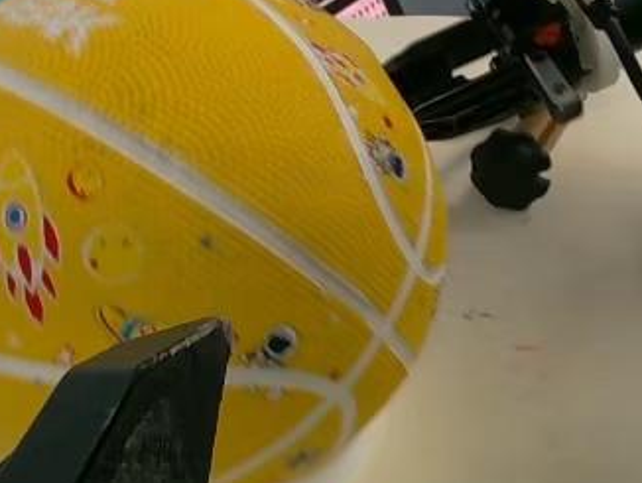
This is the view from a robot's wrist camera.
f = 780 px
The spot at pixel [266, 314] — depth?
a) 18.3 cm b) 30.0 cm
a
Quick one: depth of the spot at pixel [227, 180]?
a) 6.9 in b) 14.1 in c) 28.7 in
a
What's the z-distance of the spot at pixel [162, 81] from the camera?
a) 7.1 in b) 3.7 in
a
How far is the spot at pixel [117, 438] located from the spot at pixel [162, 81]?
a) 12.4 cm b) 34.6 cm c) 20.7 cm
a
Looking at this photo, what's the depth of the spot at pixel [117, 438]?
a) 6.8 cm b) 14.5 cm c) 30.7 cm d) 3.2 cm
a
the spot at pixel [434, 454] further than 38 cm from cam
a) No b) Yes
a
